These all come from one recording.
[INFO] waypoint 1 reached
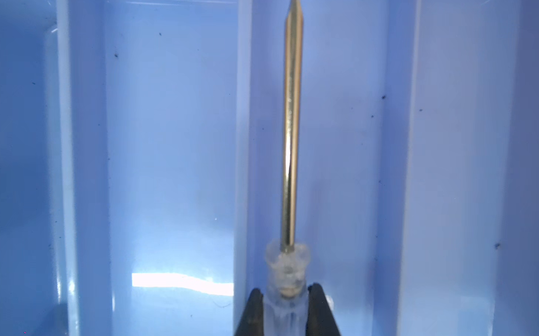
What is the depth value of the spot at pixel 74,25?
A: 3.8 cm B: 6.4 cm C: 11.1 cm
C: 11.1 cm
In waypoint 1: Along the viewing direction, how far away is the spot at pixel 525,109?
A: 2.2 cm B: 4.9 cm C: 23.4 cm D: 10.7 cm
D: 10.7 cm
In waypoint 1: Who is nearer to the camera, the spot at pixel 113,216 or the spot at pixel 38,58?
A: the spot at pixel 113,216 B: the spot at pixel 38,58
A: the spot at pixel 113,216
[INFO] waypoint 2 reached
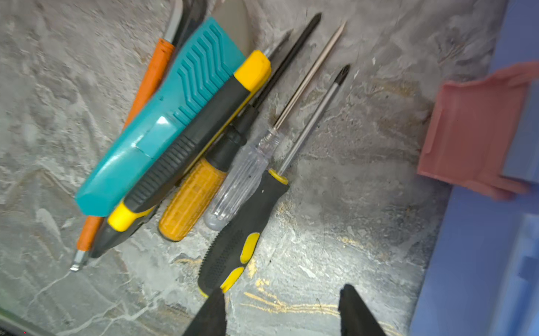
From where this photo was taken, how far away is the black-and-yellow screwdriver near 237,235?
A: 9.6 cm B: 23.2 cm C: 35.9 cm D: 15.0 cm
D: 15.0 cm
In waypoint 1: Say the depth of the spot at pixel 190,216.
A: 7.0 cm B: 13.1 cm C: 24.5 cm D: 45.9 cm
B: 13.1 cm
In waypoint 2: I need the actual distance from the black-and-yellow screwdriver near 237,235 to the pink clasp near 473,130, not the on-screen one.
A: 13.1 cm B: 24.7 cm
A: 13.1 cm
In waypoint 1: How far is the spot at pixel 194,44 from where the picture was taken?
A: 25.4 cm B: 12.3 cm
B: 12.3 cm
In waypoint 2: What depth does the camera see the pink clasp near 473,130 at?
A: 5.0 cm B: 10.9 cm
B: 10.9 cm
